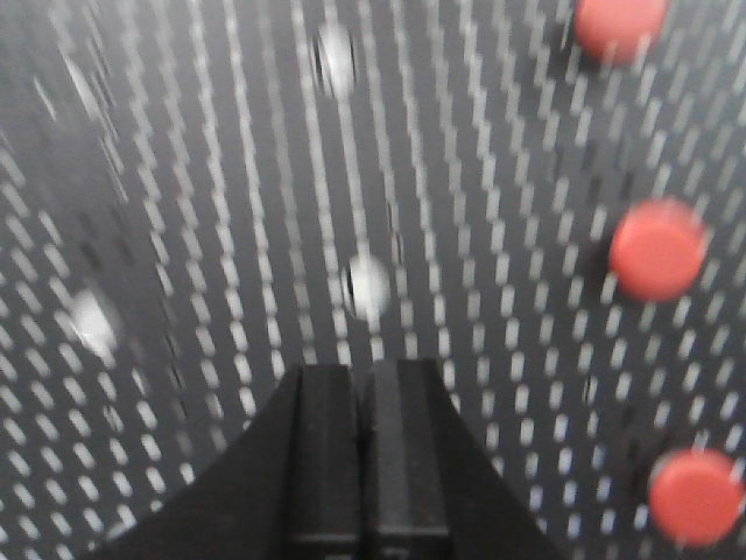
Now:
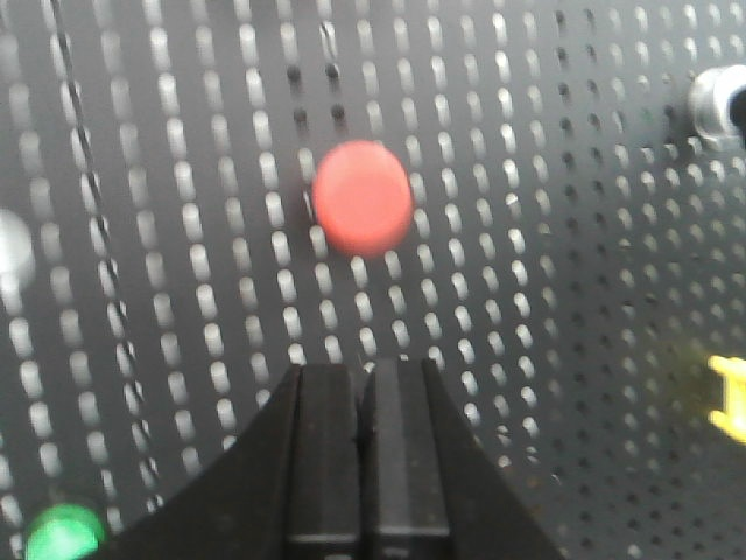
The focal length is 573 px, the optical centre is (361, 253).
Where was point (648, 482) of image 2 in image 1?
out of view
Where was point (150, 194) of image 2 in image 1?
[471, 247]
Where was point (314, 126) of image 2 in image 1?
[609, 188]
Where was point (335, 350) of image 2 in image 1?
[625, 386]
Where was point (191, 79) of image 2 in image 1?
[510, 156]
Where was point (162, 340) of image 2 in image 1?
[477, 363]
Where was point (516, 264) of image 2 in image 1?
out of view
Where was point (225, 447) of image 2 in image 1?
[525, 462]
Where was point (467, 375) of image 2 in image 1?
out of view
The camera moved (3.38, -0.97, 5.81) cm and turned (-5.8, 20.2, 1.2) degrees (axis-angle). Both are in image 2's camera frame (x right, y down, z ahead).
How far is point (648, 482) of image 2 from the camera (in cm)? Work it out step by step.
Same point in image 1: out of view, so can't triangulate
Estimated depth ≈ 32.7 cm
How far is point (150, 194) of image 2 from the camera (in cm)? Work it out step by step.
Same point in image 1: (471, 247)
Lens distortion: small
Without the rotation = (471, 247) rotated by (5.8, -20.2, -1.2) degrees = (266, 188)
Disparity in x = 266 - 150 = 116 px
Pixels from centre = 266 - 361 = -95 px
Depth = (focal length * move right - pixels from centre * move ahead) / disparity = (573 * 3.38 - (-95) * 5.81) / 116 = (1936.74 - (-551.95)) / 116 = 2488.69 / 116 = 21.5 cm
